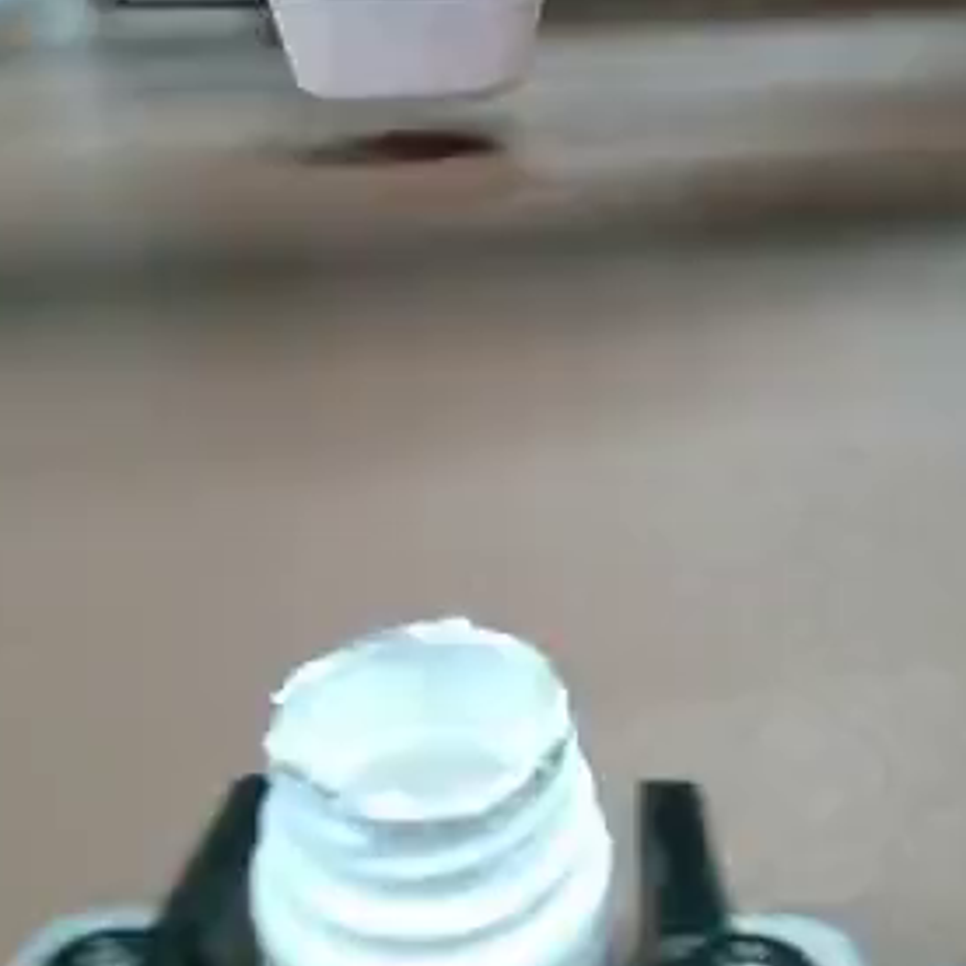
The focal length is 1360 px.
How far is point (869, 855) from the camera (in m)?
0.18
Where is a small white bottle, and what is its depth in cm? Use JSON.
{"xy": [432, 880], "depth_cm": 11.7}
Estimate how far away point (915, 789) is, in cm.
19.3
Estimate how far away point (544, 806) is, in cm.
12.1
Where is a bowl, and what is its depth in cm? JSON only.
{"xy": [369, 33], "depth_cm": 53.3}
